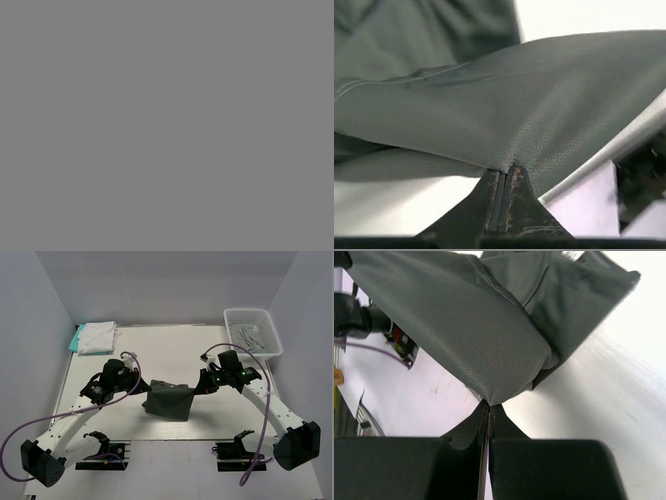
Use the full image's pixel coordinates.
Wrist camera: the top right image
(1) From this vantage point, how far off is point 654,166?
Solution: 21.5 inches.
(2) Tell me how far into the scene point 344,149 sits, measured from the camera.
Solution: 11.1 inches.
(3) Is point 538,13 at a shallower depth than point 642,117?
Solution: Yes.
(4) Which is nearer in depth, point 639,10 or point 647,227?
Solution: Point 639,10.
(5) Not the pixel distance, the real one: how far is point 638,220 from point 654,166?
Solution: 3.4 inches.
(6) how far away is point 638,220 from the camera in this shot
Solution: 22.2 inches.
